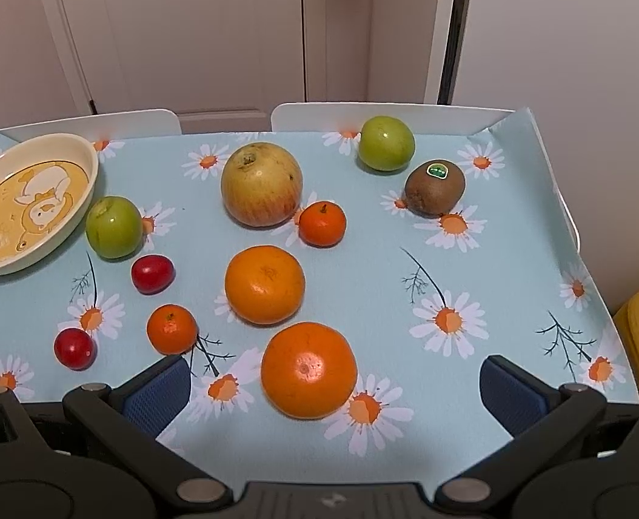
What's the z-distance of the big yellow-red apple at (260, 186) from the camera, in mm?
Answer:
Close to 364mm.
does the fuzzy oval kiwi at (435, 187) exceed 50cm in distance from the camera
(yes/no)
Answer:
No
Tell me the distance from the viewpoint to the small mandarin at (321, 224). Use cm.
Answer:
Roughly 37.1cm.
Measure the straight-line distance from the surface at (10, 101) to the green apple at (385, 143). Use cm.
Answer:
Roughly 118.1cm in a straight line.
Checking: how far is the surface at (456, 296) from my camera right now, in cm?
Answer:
It's 35.2cm away.
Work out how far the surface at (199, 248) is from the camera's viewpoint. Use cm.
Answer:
The camera is 38.8cm from the surface at (199, 248).
